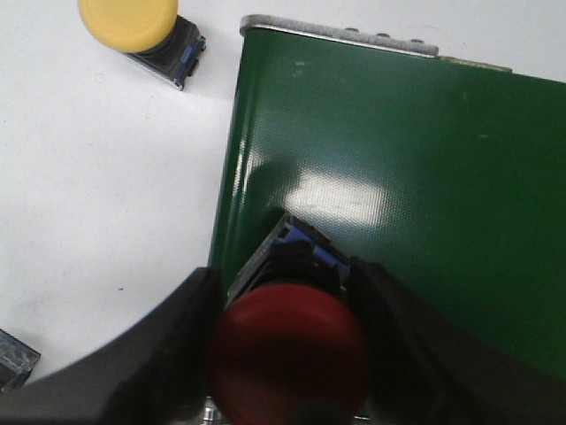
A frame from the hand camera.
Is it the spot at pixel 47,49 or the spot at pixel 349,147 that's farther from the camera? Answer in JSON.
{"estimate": "spot at pixel 47,49"}
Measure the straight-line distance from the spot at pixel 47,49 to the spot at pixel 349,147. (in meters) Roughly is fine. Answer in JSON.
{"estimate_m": 0.18}
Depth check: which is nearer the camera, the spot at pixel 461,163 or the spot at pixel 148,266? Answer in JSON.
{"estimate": "spot at pixel 461,163"}
